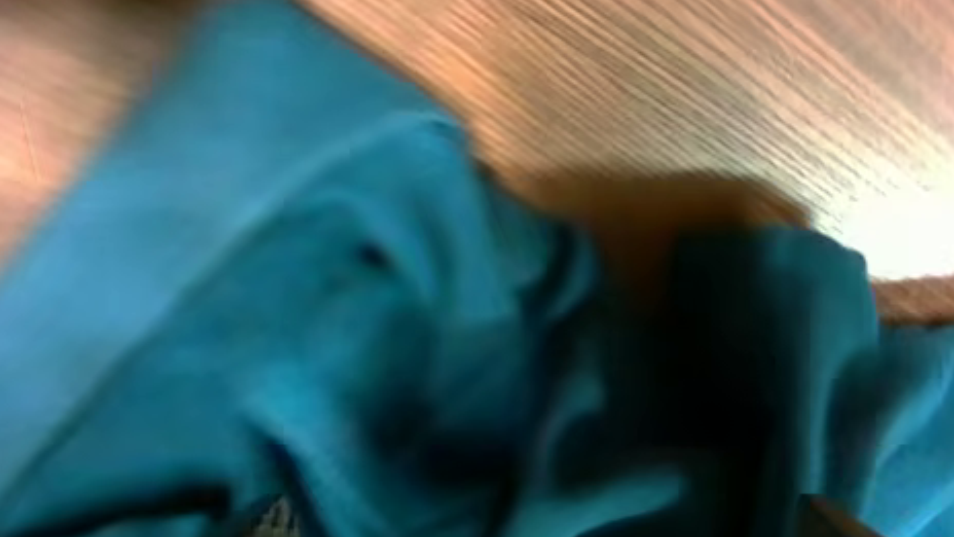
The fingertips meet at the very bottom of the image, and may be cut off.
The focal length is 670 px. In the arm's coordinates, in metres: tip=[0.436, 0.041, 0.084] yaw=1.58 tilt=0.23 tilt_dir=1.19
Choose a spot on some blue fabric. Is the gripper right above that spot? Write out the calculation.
Blue fabric: at (288, 317)
Spot straight below the gripper: (481, 281)
Offset right in the picture ≈ -0.046 m
Offset up in the picture ≈ -0.011 m
Picture right, in the arm's axes = (cos(yaw), sin(yaw)) = (cos(1.58), sin(1.58)) = (-0.009, 1.000)
Picture up, in the arm's axes = (-sin(yaw), cos(yaw)) = (-1.000, -0.009)
Move = offset right × picture right + offset up × picture up = -0.046 × (-0.009, 1.000) + (-0.011) × (-1.000, -0.009) = (0.011, -0.046) m
Goal = tip + move = (0.436, 0.041) + (0.011, -0.046) = (0.447, -0.005) m
Distance to move = √(0.011² + (-0.046)²) = 0.047 m
Lined up (within 0.02 m)? 0.047 ≥ 0.02, so no
